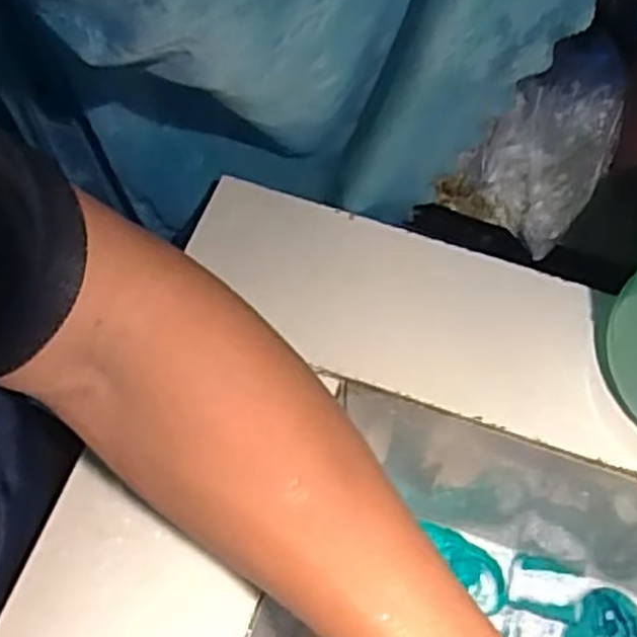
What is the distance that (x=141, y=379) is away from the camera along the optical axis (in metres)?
0.277

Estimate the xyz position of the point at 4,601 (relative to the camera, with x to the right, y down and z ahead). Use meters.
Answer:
(-0.188, 0.170, 0.502)

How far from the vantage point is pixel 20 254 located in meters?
0.246

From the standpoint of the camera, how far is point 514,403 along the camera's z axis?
0.526 m

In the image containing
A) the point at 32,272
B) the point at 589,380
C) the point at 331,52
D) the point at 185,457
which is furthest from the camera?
the point at 589,380

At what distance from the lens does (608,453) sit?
0.515 m

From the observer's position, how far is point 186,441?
28.0cm

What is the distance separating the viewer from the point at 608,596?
0.807 meters

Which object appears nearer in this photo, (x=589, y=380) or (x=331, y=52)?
(x=331, y=52)

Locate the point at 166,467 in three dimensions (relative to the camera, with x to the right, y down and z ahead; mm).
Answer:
(-52, 52, 285)

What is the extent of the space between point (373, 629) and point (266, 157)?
1.484 ft

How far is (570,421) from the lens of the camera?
0.522 m

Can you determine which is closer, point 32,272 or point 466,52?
point 32,272

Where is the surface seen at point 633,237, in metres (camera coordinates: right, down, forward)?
(0.261, -0.068, 0.634)

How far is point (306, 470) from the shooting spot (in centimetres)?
28.2

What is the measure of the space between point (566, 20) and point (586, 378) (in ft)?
0.821

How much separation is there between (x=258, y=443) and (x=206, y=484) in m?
0.023

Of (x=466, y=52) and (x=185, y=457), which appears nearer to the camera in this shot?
(x=185, y=457)

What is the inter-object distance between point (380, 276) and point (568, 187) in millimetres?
196

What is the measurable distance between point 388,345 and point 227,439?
11.12 inches

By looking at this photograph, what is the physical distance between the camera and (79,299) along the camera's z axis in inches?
10.25

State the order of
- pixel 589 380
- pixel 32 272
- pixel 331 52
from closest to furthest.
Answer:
pixel 32 272 < pixel 331 52 < pixel 589 380

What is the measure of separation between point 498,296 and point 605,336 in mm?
80
